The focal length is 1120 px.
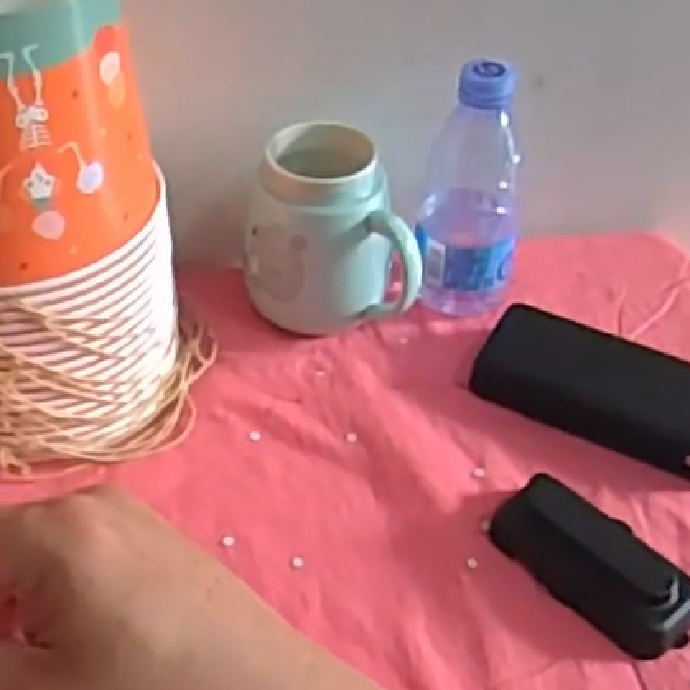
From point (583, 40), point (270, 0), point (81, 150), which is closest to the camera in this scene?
point (81, 150)

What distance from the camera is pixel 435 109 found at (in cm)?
70.6

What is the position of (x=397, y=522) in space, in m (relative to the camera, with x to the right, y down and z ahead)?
(0.028, 0.094, 0.602)

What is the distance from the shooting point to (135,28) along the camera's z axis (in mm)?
632

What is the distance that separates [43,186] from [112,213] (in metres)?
0.050

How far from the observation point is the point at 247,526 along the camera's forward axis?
599mm

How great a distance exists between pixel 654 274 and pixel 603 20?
0.575 feet

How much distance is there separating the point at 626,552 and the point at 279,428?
20.1cm

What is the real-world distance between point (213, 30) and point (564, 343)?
0.913 ft

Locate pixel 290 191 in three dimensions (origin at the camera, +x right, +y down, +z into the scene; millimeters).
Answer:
(-32, -90, 657)

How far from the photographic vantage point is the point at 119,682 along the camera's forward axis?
31.3cm

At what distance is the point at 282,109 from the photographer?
2.242ft

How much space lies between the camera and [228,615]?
332mm

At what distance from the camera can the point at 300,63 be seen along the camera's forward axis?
0.673 m

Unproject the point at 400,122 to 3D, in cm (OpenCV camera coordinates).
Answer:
(3.5, -14.0, 70.6)

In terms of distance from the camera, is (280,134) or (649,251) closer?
(280,134)

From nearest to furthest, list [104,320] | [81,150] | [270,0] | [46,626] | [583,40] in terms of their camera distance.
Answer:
[46,626], [81,150], [104,320], [270,0], [583,40]

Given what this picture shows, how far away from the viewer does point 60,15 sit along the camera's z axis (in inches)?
19.88

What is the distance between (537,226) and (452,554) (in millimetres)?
298

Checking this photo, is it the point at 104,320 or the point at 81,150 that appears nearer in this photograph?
the point at 81,150

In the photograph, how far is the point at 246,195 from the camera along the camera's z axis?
69.3 cm

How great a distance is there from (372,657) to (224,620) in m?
0.230

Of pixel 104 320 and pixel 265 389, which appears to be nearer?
pixel 104 320
